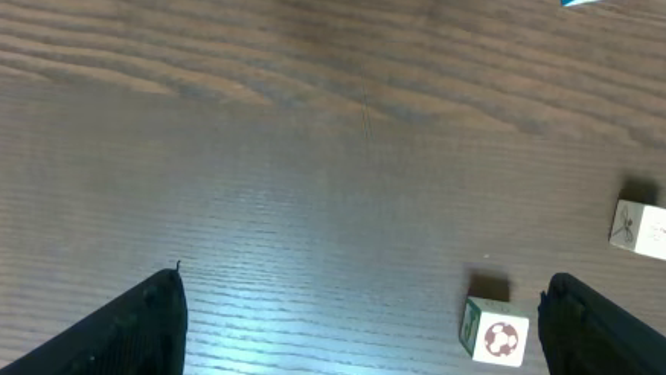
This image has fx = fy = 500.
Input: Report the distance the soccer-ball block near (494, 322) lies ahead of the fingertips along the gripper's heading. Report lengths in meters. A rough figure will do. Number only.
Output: 0.14
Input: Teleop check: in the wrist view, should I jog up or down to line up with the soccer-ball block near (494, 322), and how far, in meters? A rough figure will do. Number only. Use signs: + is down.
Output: 0.16
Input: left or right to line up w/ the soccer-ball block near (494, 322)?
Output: right
